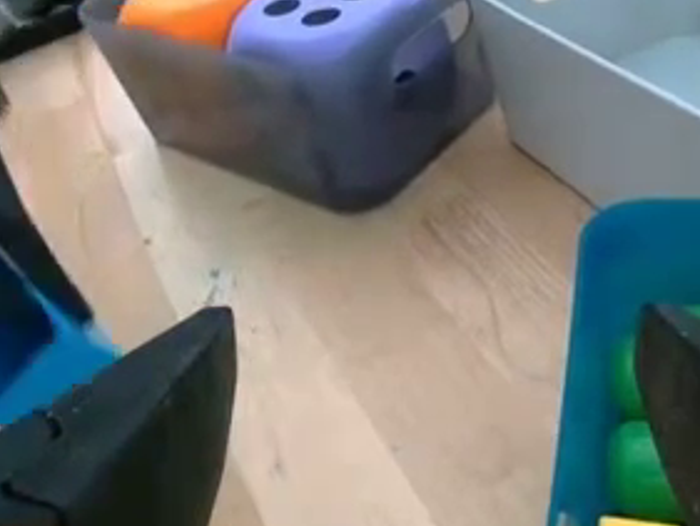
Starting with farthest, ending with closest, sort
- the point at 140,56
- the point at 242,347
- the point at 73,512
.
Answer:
the point at 140,56 > the point at 242,347 > the point at 73,512

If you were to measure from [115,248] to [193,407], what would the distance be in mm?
324

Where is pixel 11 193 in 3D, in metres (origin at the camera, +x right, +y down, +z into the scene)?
(-0.095, -0.020, 0.225)

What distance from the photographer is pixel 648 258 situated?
0.789ft

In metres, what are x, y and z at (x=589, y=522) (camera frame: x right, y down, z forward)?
(0.058, 0.062, 0.200)

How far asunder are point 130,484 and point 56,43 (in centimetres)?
60.1

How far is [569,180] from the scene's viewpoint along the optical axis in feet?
1.130

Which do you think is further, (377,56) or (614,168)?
(377,56)

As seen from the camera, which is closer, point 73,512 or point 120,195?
point 73,512

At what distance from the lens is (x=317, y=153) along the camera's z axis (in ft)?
1.156

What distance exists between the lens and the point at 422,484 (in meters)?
0.262

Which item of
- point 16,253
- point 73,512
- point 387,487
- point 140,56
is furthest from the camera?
point 140,56

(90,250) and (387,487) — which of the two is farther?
(90,250)

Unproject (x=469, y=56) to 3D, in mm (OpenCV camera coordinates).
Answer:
(56, -97, 371)

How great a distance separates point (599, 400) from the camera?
0.742ft

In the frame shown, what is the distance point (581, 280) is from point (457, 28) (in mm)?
178

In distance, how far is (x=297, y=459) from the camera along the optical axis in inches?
11.05

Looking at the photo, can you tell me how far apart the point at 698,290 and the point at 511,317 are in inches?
3.00

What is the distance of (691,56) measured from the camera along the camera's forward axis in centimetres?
39.2

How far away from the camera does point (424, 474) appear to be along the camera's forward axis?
0.265 meters

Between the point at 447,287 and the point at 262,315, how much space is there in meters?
0.077

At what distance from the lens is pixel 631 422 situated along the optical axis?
233mm

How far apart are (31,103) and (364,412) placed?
368 mm
